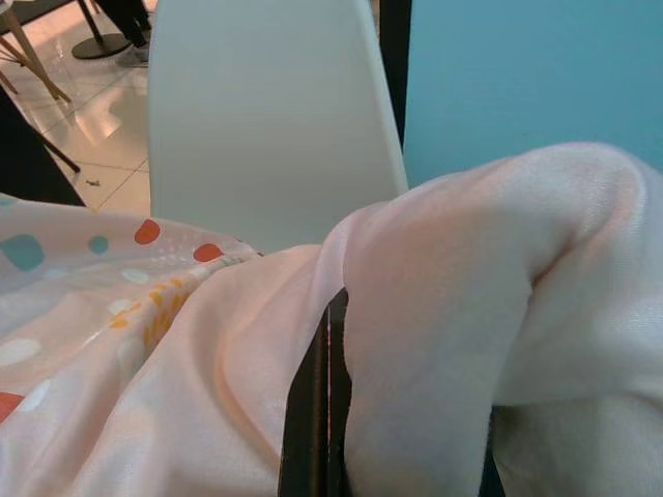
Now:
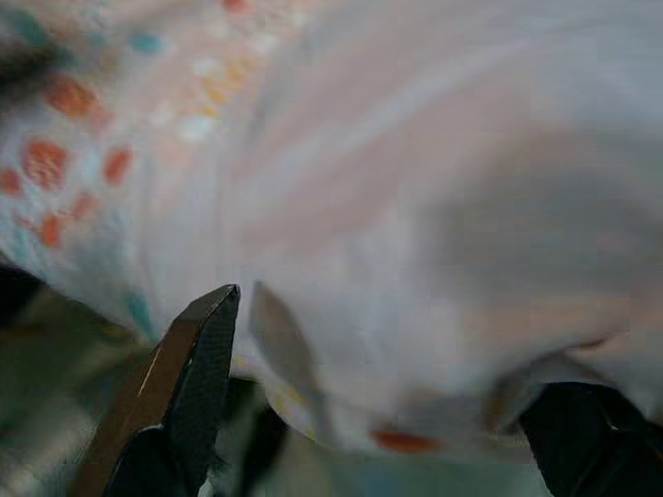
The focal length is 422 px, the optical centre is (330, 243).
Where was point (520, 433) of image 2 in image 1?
on the gripper
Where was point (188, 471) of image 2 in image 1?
on the gripper
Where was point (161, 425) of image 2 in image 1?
on the gripper
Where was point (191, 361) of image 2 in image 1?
on the gripper
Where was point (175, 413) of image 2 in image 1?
on the gripper
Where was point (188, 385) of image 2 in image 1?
on the gripper
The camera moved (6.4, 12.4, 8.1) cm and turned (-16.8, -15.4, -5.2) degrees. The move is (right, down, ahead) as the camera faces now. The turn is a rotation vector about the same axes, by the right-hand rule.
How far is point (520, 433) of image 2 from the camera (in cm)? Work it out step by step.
Same point in image 1: it moves with the camera, so can't triangulate
Estimated depth ≈ 8.8 cm
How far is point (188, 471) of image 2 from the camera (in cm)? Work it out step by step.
Same point in image 1: it moves with the camera, so can't triangulate
Estimated depth ≈ 7.4 cm
